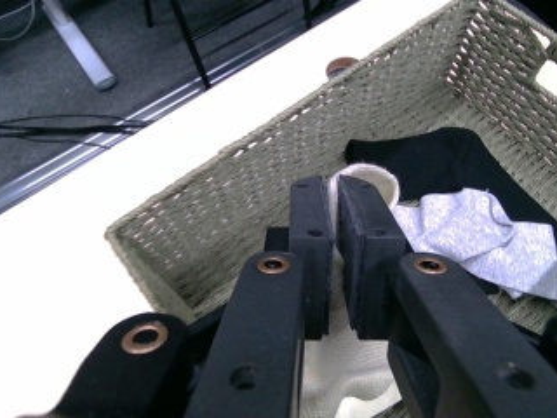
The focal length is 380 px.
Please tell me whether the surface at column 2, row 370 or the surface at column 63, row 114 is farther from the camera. The surface at column 63, row 114
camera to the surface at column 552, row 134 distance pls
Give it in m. ~0.353m
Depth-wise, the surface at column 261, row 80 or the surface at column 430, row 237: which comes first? The surface at column 430, row 237
